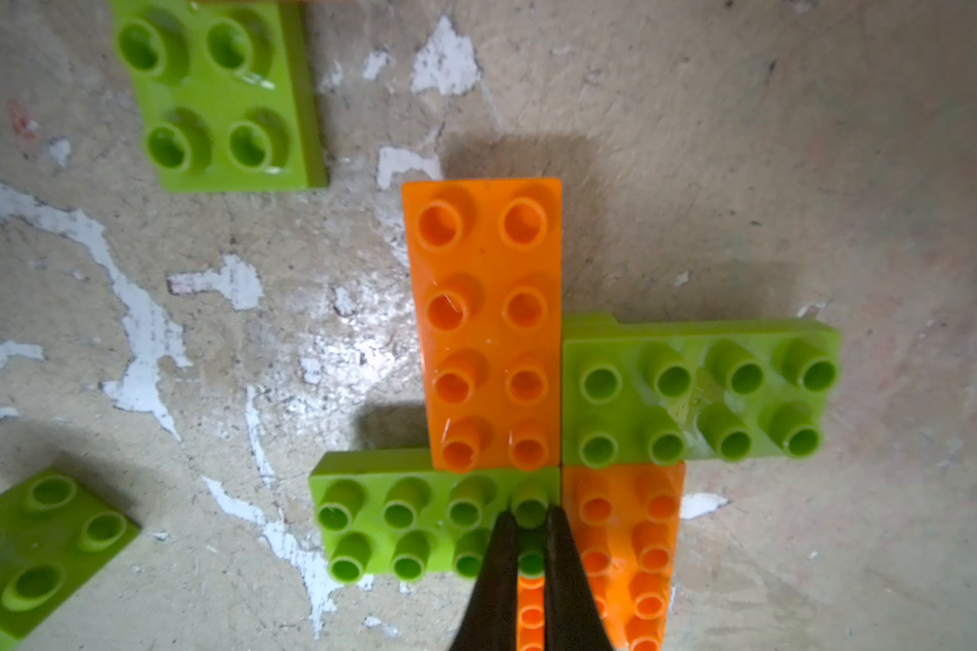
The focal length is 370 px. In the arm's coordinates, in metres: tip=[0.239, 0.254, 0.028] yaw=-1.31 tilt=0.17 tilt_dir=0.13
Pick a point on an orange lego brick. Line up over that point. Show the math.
Orange lego brick: at (481, 228)
Spot straight below the gripper: (527, 531)
Error right in the picture ≈ -0.010 m
Error up in the picture ≈ 0.070 m
Picture right, in the arm's axes = (cos(yaw), sin(yaw)) = (cos(-1.31), sin(-1.31)) = (0.258, -0.966)
Picture up, in the arm's axes = (-sin(yaw), cos(yaw)) = (0.966, 0.258)
Move = error right × picture right + error up × picture up = -0.010 × (0.258, -0.966) + 0.070 × (0.966, 0.258) = (0.065, 0.028) m
New position = tip + move = (0.239, 0.254) + (0.065, 0.028) = (0.304, 0.282) m
Length of the move = √(0.065² + 0.028²) = 0.071 m
Lined up already (within 0.02 m)? 0.071 ≥ 0.02, so no
